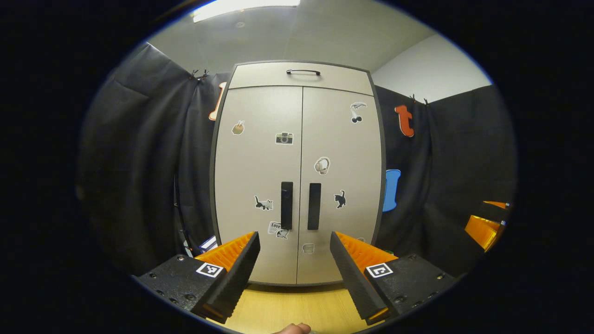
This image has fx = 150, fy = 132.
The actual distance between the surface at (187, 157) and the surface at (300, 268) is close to 32.1 inches.
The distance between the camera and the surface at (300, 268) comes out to 14.8 inches.
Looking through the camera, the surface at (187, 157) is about 26.3 inches away.
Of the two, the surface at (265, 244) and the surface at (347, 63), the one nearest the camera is the surface at (265, 244).
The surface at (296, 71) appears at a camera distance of 15.4 inches.
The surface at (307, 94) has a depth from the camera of 15.3 inches.
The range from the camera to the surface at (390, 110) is 29.6 inches.
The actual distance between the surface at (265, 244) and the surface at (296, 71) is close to 24.6 inches.
